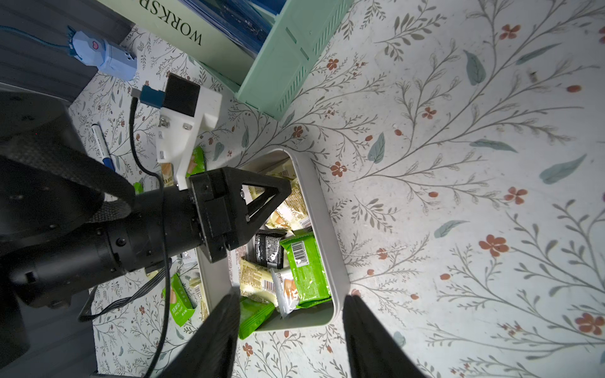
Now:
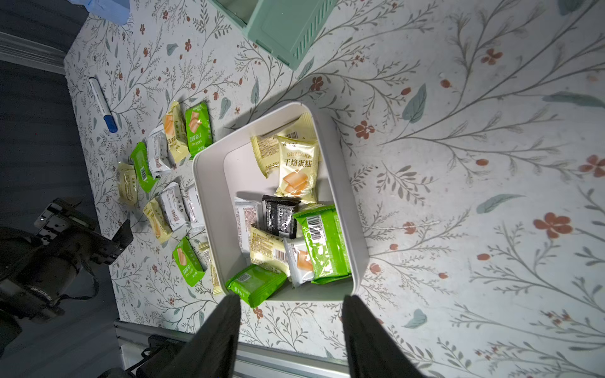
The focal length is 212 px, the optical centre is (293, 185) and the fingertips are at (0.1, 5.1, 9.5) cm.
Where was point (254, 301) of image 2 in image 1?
[243, 332]
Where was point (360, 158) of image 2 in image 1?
[336, 193]
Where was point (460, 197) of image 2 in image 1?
[420, 225]
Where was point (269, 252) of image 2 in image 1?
[258, 283]
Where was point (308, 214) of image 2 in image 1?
[292, 240]
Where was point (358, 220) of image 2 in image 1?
[338, 249]
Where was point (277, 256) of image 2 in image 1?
[265, 287]
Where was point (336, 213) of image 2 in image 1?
[316, 240]
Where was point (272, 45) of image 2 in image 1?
[259, 104]
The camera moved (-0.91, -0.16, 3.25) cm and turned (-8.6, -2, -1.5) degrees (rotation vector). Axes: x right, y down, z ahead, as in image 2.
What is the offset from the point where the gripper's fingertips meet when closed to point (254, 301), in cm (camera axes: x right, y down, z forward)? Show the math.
In image 1: (243, 332)
Lens distortion: small, but non-square pixels can throw off triangulation
Depth ≈ 23.5 cm
Right of the camera ≈ -4.3 cm
Down from the camera ≈ 12.0 cm
From the fingertips = (right, down, depth) − fingertips = (-4.3, 12.0, 23.5) − (0.1, 5.1, 9.5) = (-4.4, 6.9, 14.0) cm
Would the fingertips close on that exact spot? no
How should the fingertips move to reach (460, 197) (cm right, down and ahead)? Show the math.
In image 1: (420, 225)
Lens distortion: small
Without the rotation = (420, 225) rotated by (8.6, 2, 1.5) degrees = (427, 197)
Parallax in x = 427 − 460 = -33 px
Pixels from centre = 427 − 293 = 134 px
Depth = (focal length × move right − pixels from centre × move ahead) ÷ parallax = (212 × (-0.91) − 134 × 3.25) ÷ (-33) = (-192.92 − 435.5) ÷ (-33) = -628.42 ÷ (-33) = 19.0 cm
Right of the camera ≈ 15.1 cm
Down from the camera ≈ 1.1 cm
From the fingertips = (right, down, depth) − fingertips = (15.1, 1.1, 19.0) − (0.1, 5.1, 9.5) = (15.0, -4.0, 9.5) cm
Would the fingertips close on that exact spot? no
